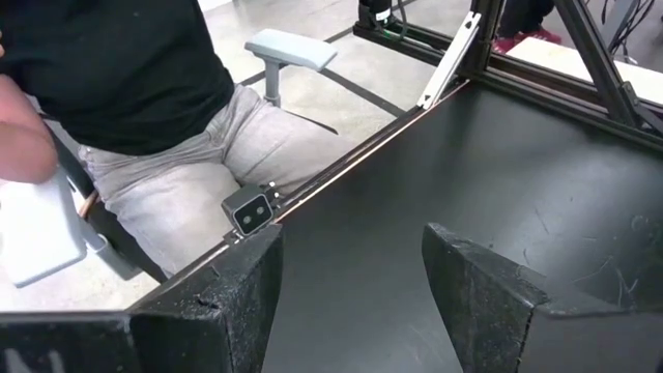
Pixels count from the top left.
Which sits in front relative to the camera, the seated person located at (156, 124) or the point at (634, 51)? Answer: seated person located at (156, 124)
Give the depth of the point at (20, 22) relative to the camera. Measure in centimeters. Leave out the unit. Answer: 46.7
How far away does the point at (505, 116) sit from the point where this was shot? Measure in centimeters. Leave out the unit. Answer: 49.4
The point at (547, 192) is it farther from camera than the point at (348, 298)? Answer: Yes.
From the camera's point of view, is the point at (286, 261) or the point at (542, 47) farther away? Answer: point at (542, 47)
